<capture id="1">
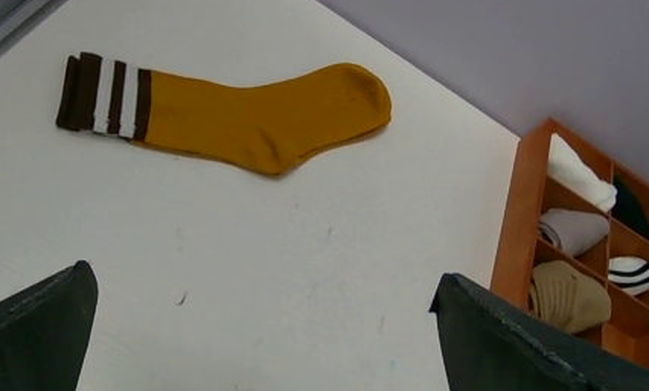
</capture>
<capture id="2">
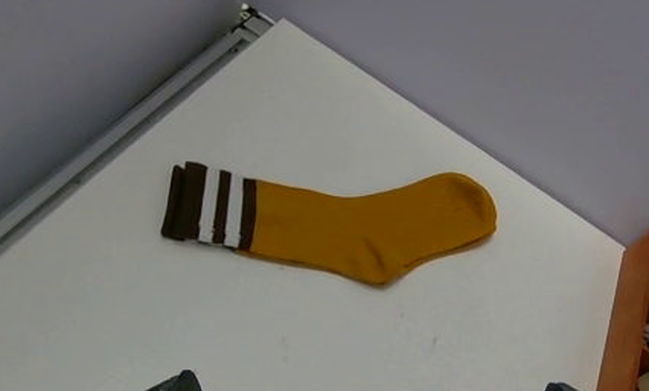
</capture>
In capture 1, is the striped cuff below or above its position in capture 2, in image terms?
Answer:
above
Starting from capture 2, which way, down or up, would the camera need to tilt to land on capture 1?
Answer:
down
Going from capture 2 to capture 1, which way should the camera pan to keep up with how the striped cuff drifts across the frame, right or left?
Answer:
left
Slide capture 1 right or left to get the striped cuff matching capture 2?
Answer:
right
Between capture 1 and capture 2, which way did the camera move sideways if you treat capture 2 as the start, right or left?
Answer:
right
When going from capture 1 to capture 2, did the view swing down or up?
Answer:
up
